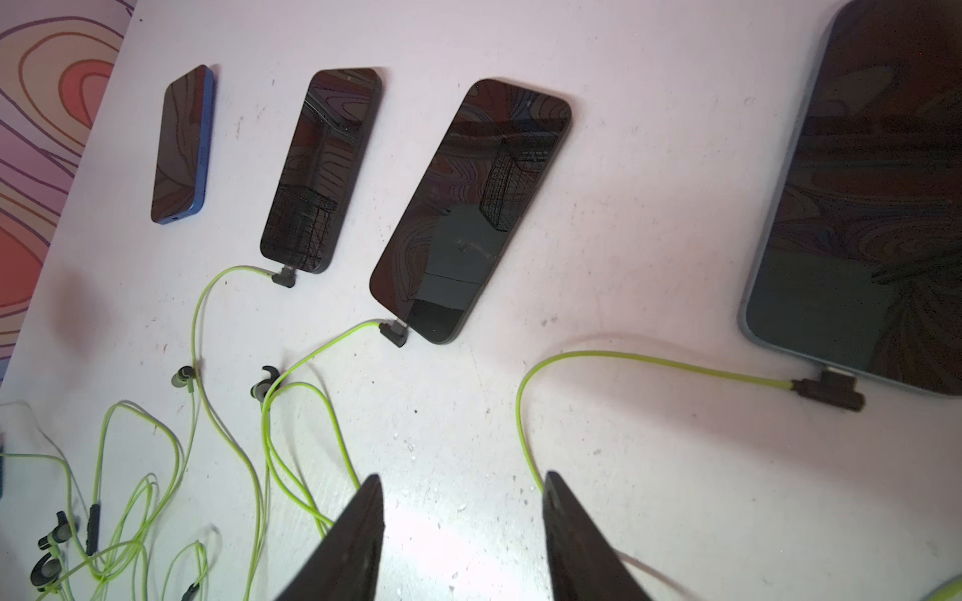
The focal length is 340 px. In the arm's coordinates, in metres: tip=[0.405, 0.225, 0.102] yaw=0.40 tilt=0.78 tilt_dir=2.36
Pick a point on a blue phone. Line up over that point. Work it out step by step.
Blue phone: at (178, 182)
Going straight down, the gripper lands at: (526, 446)
Offset right in the picture: about -0.332 m
Offset up in the picture: about 0.209 m
Picture right, in the arm's axes = (cos(yaw), sin(yaw)) = (cos(0.40), sin(0.40)) = (0.921, 0.389)
Picture up, in the arm's axes = (-sin(yaw), cos(yaw)) = (-0.389, 0.921)
Move = offset right * picture right + offset up * picture up = -0.332 * (0.921, 0.389) + 0.209 * (-0.389, 0.921) = (-0.387, 0.063) m
New position = tip + move = (0.405, 0.225) + (-0.387, 0.063) = (0.018, 0.288) m
Distance to move = sqrt((-0.387)^2 + 0.063^2) = 0.392 m
Already lined up (within 0.02 m)? 0.392 >= 0.02, so no
